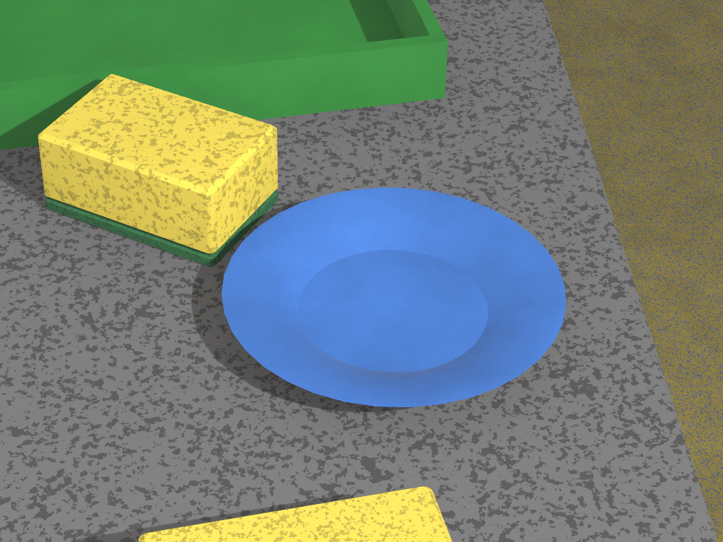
Could you estimate how far the spot at (x=438, y=489) is from the camera? A rough figure will do.
67 cm

How far is the plate @ (x=393, y=297) from me, looking through this camera? A rough figure will do.
75 cm

The spot at (x=463, y=348) nearer to the lens than the spot at (x=189, y=51)? (Y/N)
Y

How much farther off is the spot at (x=635, y=111) than the spot at (x=592, y=401)? A rough figure will do.
166 cm

I'd like to know the distance between the sponge @ (x=160, y=169) and the plate @ (x=393, y=297). A rough figure will do.
11 cm

How far back from the lens is the sponge @ (x=160, y=169)? A rough figure will do.
75 cm

